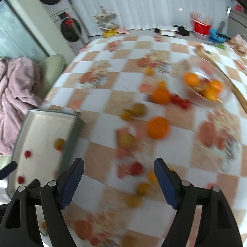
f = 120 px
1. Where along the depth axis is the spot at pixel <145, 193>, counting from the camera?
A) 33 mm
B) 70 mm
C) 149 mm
C
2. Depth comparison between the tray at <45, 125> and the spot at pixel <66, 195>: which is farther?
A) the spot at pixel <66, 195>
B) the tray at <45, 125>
B
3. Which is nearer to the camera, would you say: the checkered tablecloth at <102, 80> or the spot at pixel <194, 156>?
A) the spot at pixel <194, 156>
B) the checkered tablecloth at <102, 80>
A
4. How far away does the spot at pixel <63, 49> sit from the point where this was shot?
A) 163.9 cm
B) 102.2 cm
B
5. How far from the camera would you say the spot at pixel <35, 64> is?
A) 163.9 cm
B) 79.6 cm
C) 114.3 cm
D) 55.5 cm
D
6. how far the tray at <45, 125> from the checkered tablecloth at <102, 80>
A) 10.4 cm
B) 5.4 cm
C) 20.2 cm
C
